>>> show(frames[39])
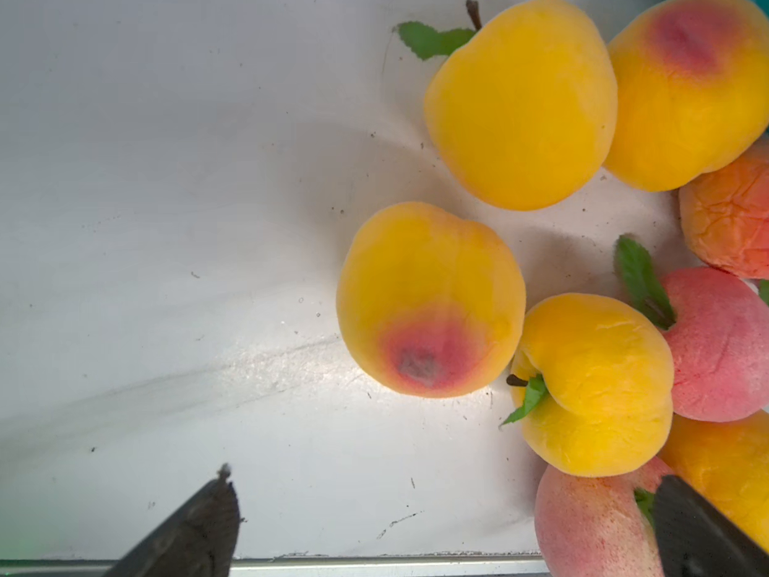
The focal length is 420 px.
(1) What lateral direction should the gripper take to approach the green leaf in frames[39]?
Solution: right
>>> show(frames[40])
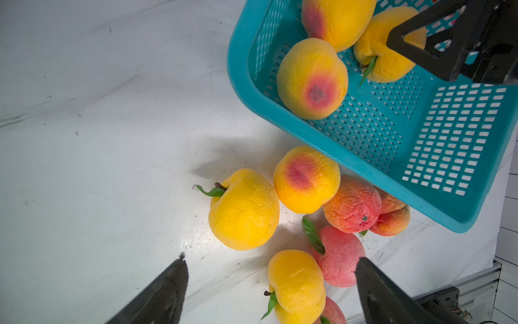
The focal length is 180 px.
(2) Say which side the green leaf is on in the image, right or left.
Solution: right
